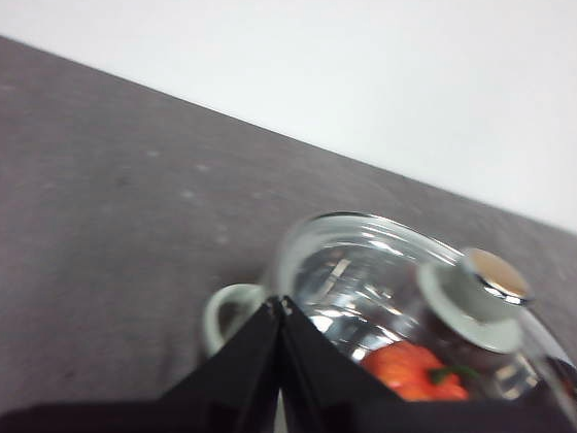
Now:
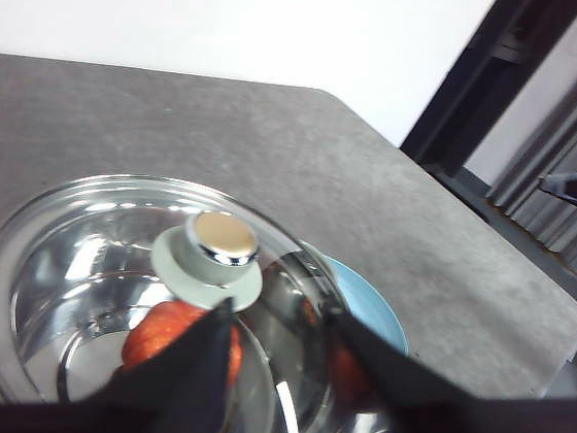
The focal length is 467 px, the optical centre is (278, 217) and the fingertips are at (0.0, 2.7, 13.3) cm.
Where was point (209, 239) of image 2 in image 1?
[485, 272]
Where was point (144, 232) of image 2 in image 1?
[392, 286]
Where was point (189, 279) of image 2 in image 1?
[450, 305]
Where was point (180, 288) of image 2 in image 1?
[441, 309]
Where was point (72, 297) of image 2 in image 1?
[326, 315]
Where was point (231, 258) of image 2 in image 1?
[502, 292]
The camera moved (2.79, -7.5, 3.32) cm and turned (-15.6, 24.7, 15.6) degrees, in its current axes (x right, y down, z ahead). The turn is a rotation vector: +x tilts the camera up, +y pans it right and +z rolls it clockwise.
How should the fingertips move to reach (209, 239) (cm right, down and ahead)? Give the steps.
In image 1: (485, 272)
Lens distortion: small
Without the rotation = (485, 272) rotated by (15.6, -24.7, -15.6) degrees = (264, 117)
Parallax in y = 117 - 239 = -122 px
Pixels from centre = 117 - 217 = -100 px
Depth = (focal length * move down - pixels from centre * move ahead) / parallax = (467 * (-7.5) - (-100) * 3.32) / (-122) = (-3502.5 - (-332)) / (-122) = -3170.5 / (-122) = 26.0 cm
Right of the camera = (x - centre x) * depth / focal length = (209 - 278) * 26.0 / 467 = -3.8 cm
Down from the camera = (y - centre y) * depth / focal length = (239 - 217) * 26.0 / 467 = 1.2 cm
From the fingertips = (right, down, depth) - fingertips = (-3.8, 1.2, 26.0) - (0.0, 2.7, 13.3) = (-3.8, -1.5, 12.7) cm
Would the fingertips close on that exact spot? no
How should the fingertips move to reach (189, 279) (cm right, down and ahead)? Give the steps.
In image 1: (450, 305)
Lens distortion: small
Without the rotation = (450, 305) rotated by (15.6, -24.7, -15.6) degrees = (241, 155)
Parallax in y = 155 - 279 = -124 px
Pixels from centre = 155 - 217 = -62 px
Depth = (focal length * move down - pixels from centre * move ahead) / parallax = (467 * (-7.5) - (-62) * 3.32) / (-124) = (-3502.5 - (-205.84)) / (-124) = -3296.66 / (-124) = 26.6 cm
Right of the camera = (x - centre x) * depth / focal length = (189 - 278) * 26.6 / 467 = -5.1 cm
Down from the camera = (y - centre y) * depth / focal length = (279 - 217) * 26.6 / 467 = 3.5 cm
From the fingertips = (right, down, depth) - fingertips = (-5.1, 3.5, 26.6) - (0.0, 2.7, 13.3) = (-5.1, 0.8, 13.3) cm
Would the fingertips close on that exact spot? no
